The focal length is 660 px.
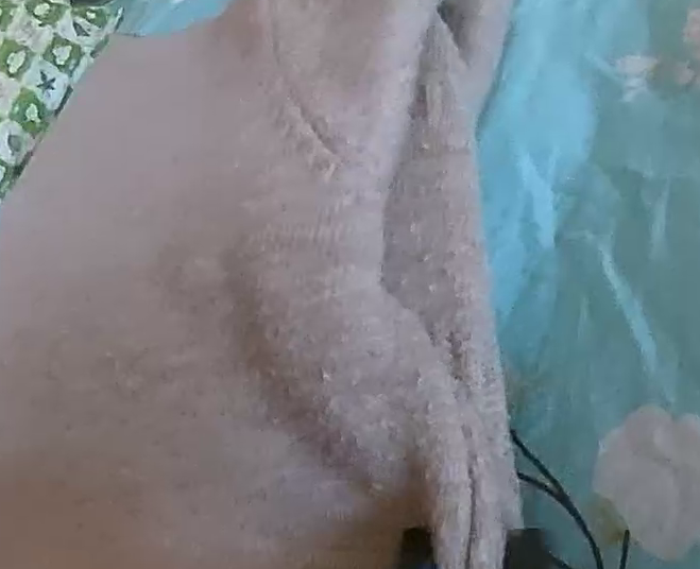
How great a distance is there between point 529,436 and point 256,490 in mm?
61

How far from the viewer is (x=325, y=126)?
0.537 ft

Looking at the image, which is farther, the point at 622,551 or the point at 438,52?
the point at 438,52

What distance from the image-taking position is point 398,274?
140mm

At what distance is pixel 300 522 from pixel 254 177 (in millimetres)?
85

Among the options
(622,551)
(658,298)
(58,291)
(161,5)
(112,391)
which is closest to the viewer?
(622,551)

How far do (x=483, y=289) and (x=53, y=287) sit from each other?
146 millimetres

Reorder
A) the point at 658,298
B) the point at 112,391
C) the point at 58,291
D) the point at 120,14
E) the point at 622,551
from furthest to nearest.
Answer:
the point at 120,14, the point at 58,291, the point at 112,391, the point at 658,298, the point at 622,551

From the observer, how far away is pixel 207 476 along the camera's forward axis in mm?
137

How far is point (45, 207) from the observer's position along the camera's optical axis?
0.250 meters

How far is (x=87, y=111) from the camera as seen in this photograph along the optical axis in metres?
0.300

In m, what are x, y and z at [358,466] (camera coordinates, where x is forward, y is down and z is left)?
(0.118, 0.034, -0.001)

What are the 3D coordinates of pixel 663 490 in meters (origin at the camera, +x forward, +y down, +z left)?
(0.106, 0.037, -0.057)

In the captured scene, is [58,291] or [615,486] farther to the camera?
[58,291]

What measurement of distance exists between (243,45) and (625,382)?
175 millimetres

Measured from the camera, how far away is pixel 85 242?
0.207 meters

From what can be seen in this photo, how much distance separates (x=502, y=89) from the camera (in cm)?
21.8

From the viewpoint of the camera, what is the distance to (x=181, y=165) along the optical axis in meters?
0.194

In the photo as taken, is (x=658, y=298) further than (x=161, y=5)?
No

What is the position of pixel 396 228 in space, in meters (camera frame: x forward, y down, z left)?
(0.148, -0.013, -0.010)

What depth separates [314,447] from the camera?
12.4cm

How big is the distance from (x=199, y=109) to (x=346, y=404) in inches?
5.31

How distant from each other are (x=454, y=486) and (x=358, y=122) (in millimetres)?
94
